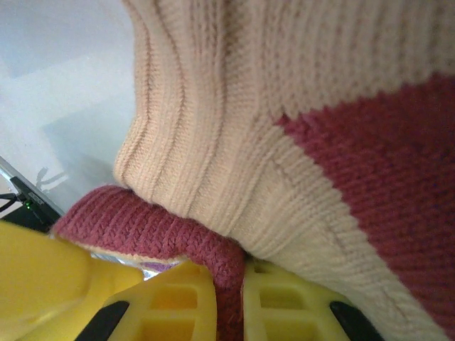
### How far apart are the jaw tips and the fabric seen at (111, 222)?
about 41 mm

